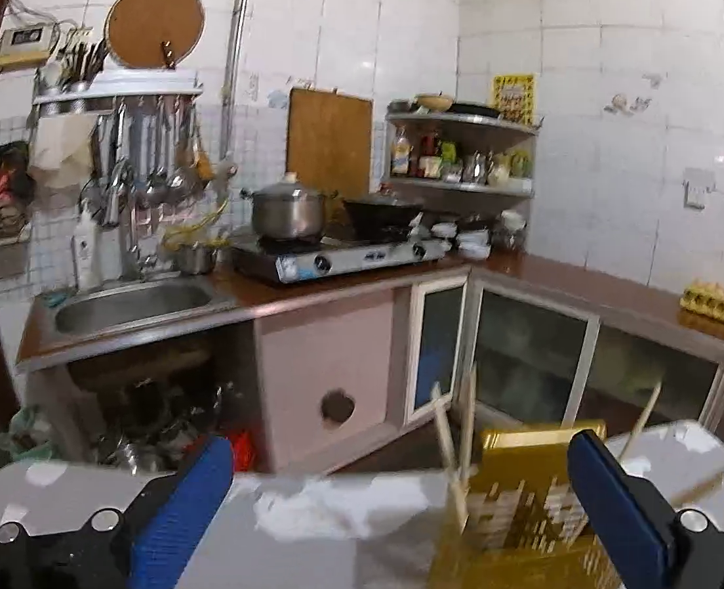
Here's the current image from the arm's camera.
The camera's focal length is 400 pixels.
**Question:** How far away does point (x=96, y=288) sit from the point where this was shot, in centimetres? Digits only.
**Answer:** 110.2

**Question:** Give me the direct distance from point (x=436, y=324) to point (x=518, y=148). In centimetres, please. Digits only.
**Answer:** 105.5

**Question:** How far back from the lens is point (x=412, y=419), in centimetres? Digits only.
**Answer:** 157.0

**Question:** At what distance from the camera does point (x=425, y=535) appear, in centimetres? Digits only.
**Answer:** 34.2

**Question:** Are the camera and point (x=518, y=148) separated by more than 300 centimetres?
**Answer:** no

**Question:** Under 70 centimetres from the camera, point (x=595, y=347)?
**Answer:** no

